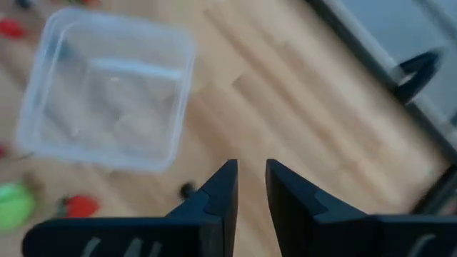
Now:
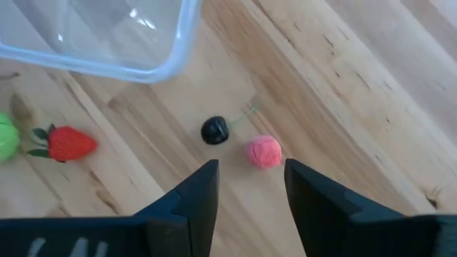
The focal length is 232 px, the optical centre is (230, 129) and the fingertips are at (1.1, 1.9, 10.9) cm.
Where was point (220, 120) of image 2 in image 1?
[192, 184]
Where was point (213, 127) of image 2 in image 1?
[188, 189]
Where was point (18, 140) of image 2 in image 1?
[33, 207]
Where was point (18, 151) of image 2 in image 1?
[28, 216]
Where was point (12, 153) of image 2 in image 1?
[25, 216]
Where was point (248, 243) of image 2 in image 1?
out of view
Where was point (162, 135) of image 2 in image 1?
[151, 197]
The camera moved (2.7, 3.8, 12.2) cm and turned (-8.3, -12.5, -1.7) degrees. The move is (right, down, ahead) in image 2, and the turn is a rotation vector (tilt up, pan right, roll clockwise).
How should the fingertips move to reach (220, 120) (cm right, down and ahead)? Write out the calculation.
Match in image 1: (192, 184)
Lens distortion: small, but the shift is too small to rely on once the turn is undone
Depth ≈ 20.4 cm
Right of the camera = (x - centre x) · depth / focal length = (220 - 230) · 20.4 / 232 = -0.9 cm
Down from the camera = (y - centre y) · depth / focal length = (120 - 129) · 20.4 / 232 = -0.8 cm
Offset = (right, down, depth) - fingertips = (-0.9, -0.8, 20.4) - (1.1, 1.9, 10.9) = (-2.0, -2.7, 9.5) cm
Would the fingertips close on that exact spot? no
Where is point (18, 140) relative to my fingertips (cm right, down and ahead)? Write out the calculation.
Match in image 1: (33, 207)
Lens distortion: small
With the camera's turn undone = (33, 207) rotated by (8.3, 12.5, 1.7) degrees = (111, 159)
Parallax in x = 111 - 18 = 93 px
Pixels from centre = 111 - 230 = -119 px
Depth = (focal length · move right - pixels from centre · move ahead) / parallax = (232 · 2.7 - (-119) · 12.2) / 93 = (626.4 - (-1451.8)) / 93 = 2078.2 / 93 = 22.3 cm
Right of the camera ≈ -20.6 cm
Down from the camera ≈ 1.1 cm
Offset = (right, down, depth) - fingertips = (-20.6, 1.1, 22.3) - (1.1, 1.9, 10.9) = (-21.7, -0.8, 11.4) cm
Would the fingertips close on that exact spot? no
